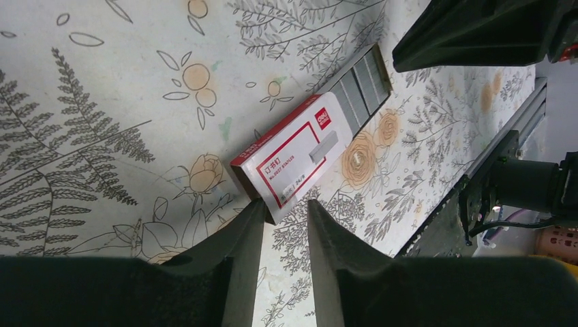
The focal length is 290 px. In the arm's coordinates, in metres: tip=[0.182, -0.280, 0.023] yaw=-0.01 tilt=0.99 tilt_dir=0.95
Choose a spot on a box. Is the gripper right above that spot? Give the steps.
Box: pixel (279, 167)
Where the gripper would land: (284, 202)
Offset right in the image ≈ -0.003 m
Offset up in the image ≈ 0.018 m
Image right, in the arm's axes = (cos(yaw), sin(yaw)) = (cos(-0.01), sin(-0.01)) = (1.000, -0.010)
Image up, in the arm's axes = (-sin(yaw), cos(yaw)) = (0.010, 1.000)
Move = offset right × image right + offset up × image up = -0.003 × (1.000, -0.010) + 0.018 × (0.010, 1.000) = (-0.003, 0.018) m
Goal = tip + move = (0.182, -0.280) + (-0.003, 0.018) = (0.179, -0.262) m
Length of the move = √((-0.003)² + 0.018²) = 0.018 m
Lined up (within 0.02 m)? 0.018 < 0.02, so yes
